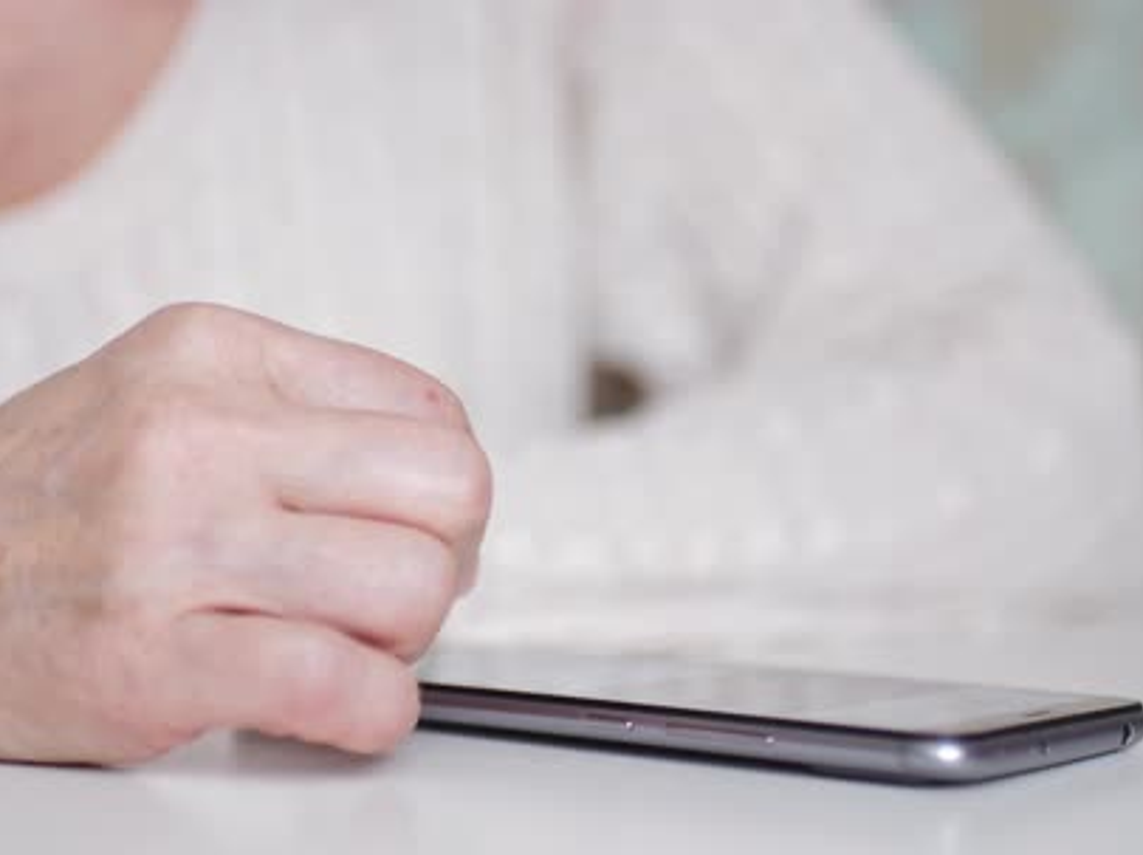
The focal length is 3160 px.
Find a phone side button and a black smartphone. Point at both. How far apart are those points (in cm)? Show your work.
Phone side button: pixel (715, 732), depth ≈ 46.7 cm
Black smartphone: pixel (774, 712), depth ≈ 47.1 cm
Offset across the image ≈ 0.9 cm
Depth offset = 47.1 − 46.7 = 0.4 cm
Straight-line distance = √(offset across the image² + depth offset²) = √(0.9² + 0.4²) = 1.0 cm
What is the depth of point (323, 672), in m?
0.45
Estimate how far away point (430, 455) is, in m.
0.46
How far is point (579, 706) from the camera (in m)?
0.49
